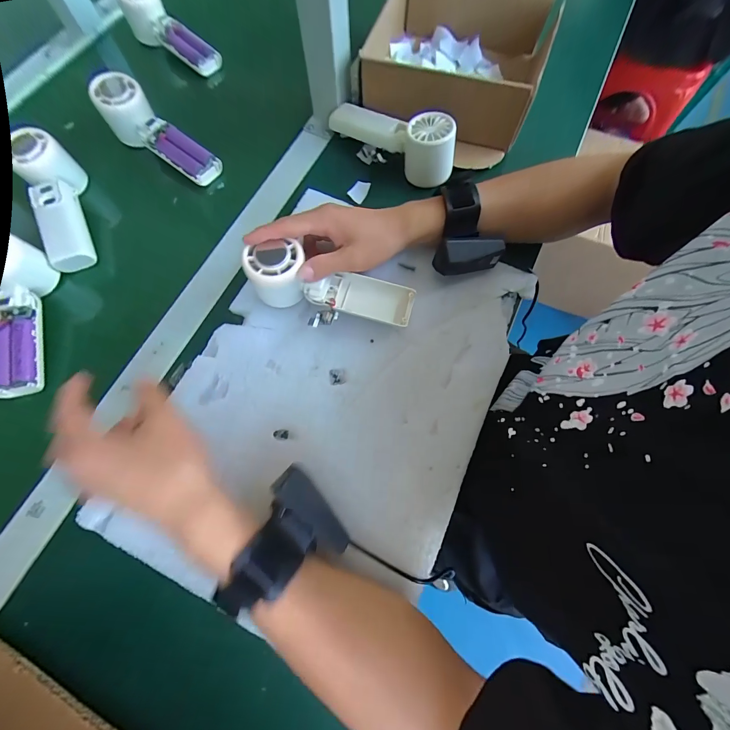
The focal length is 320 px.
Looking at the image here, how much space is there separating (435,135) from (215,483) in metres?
0.39

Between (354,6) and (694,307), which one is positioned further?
(354,6)

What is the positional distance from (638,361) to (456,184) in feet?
0.72

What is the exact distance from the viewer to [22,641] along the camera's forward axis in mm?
254

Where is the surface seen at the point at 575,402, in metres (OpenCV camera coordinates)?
(0.169, 0.031, 0.259)

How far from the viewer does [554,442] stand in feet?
0.83

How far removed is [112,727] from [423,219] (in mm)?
471

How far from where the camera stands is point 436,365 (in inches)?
12.31

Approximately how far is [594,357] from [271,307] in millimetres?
298

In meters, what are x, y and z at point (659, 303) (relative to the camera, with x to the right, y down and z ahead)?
(0.209, -0.044, 0.229)

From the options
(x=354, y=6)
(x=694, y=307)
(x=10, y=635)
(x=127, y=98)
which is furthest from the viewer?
(x=127, y=98)

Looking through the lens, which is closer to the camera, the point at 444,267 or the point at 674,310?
the point at 674,310

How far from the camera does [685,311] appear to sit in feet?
0.71

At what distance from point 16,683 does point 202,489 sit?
21.1cm

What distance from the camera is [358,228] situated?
304mm

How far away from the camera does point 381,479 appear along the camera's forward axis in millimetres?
291

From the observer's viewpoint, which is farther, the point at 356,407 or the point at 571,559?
the point at 356,407

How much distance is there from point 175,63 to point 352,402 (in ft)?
1.94

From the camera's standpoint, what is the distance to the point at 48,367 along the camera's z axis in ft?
1.12

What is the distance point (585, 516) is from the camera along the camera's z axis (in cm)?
21.3

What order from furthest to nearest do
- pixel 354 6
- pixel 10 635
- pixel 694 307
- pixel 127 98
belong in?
pixel 127 98 → pixel 354 6 → pixel 10 635 → pixel 694 307

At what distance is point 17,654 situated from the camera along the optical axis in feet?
0.80

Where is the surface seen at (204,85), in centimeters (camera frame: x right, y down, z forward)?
(-24.8, -43.3, 49.9)
